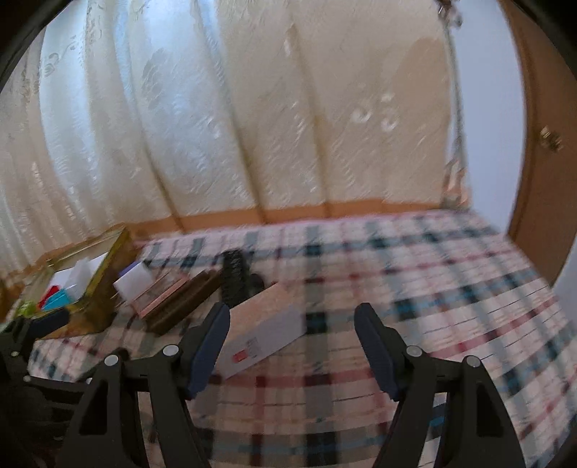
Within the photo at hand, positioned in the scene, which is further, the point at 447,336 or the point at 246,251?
the point at 246,251

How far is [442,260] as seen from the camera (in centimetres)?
22.5

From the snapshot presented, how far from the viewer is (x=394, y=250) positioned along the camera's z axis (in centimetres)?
25.5

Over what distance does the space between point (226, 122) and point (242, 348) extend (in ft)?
0.860

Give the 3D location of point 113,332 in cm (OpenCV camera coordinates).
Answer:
(-21.1, 10.0, 18.4)

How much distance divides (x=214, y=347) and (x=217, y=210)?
0.907ft

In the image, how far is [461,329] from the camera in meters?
0.147

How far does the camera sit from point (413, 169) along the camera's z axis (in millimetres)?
277

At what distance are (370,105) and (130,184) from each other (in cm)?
38.1

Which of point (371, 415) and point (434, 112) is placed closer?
point (371, 415)

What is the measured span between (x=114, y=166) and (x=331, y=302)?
393 millimetres

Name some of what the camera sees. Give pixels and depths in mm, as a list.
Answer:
- long pale box (263, 327): 143 mm

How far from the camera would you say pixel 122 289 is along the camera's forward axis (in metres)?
0.208

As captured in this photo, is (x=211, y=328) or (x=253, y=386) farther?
(x=253, y=386)

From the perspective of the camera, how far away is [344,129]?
0.811 ft

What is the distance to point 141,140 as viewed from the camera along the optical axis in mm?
255

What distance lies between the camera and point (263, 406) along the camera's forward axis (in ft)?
0.417

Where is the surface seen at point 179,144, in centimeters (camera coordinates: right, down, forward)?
(-15.7, -14.6, 25.8)
